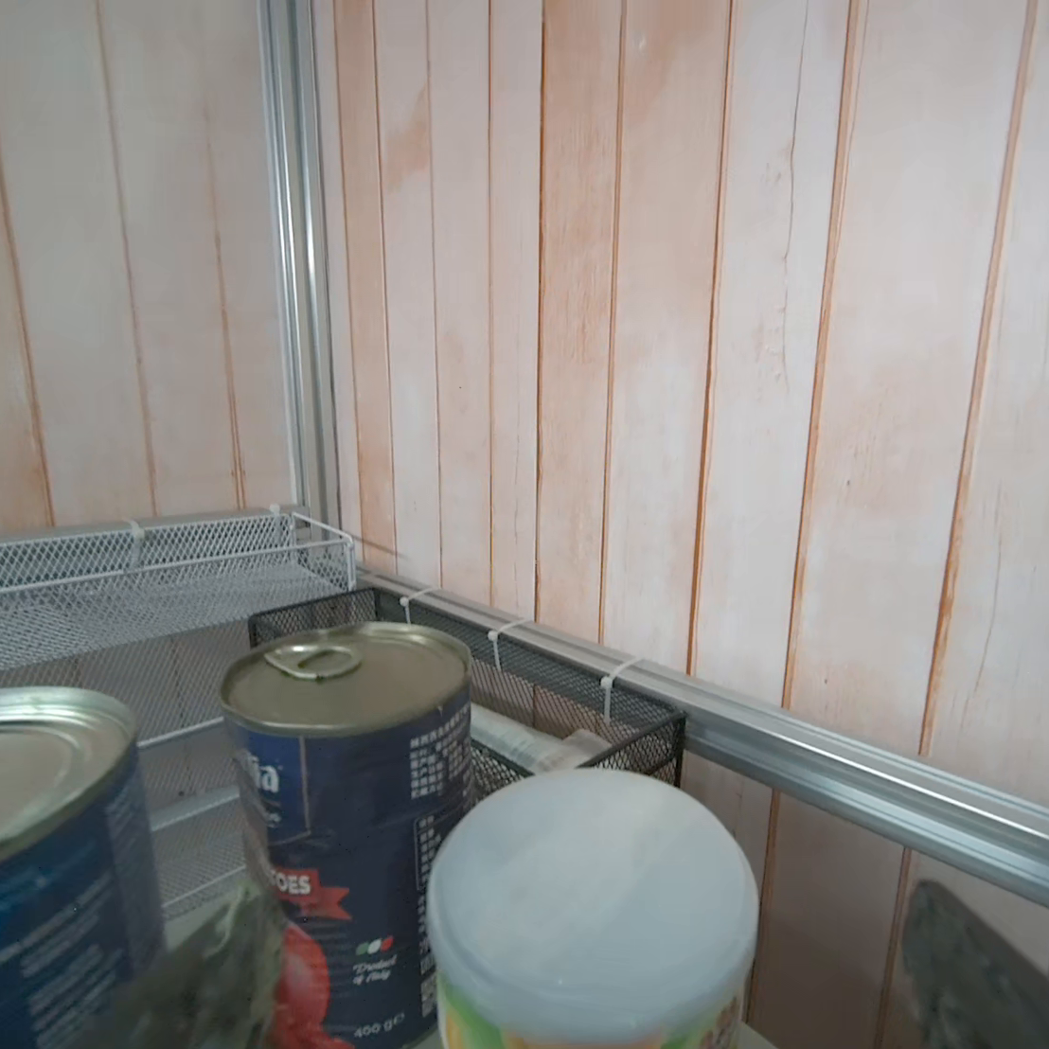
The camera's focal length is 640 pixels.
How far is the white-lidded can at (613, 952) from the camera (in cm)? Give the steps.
True size ≈ 6.6 cm
Edge pixels: (434, 952), (754, 952)
Size in pixels = 754 - 434 = 320 px
Distance = focal length * true size / size in pixels = 640 * 6.6 / 320 = 13.2 cm
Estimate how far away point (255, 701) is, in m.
0.178
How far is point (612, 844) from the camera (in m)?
0.152
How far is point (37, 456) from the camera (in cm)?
49.7
